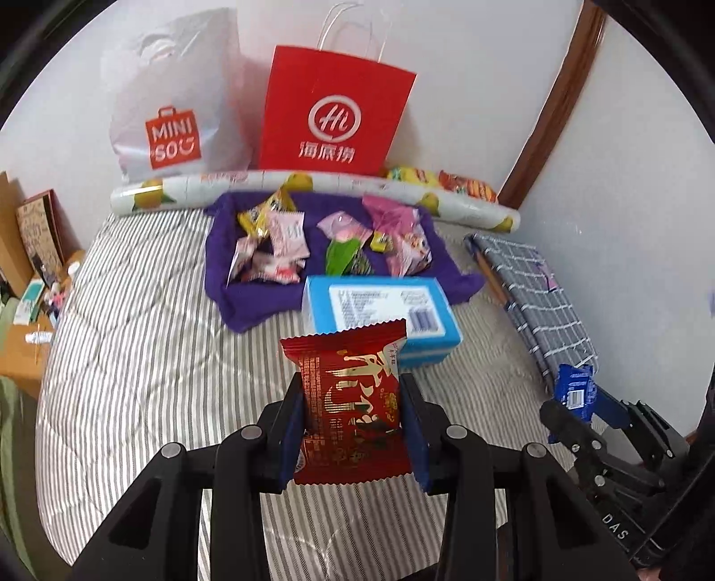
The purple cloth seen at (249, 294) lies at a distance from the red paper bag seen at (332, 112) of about 31.5 centimeters.
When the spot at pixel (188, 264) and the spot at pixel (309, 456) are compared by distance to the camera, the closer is the spot at pixel (309, 456).
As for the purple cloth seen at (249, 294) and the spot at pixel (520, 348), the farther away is the spot at pixel (520, 348).
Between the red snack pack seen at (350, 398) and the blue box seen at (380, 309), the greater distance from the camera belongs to the blue box.
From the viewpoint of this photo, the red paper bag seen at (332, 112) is 34.9 centimeters away.
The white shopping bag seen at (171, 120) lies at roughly 26.0 centimeters from the camera.
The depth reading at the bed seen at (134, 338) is 23.1 centimeters.
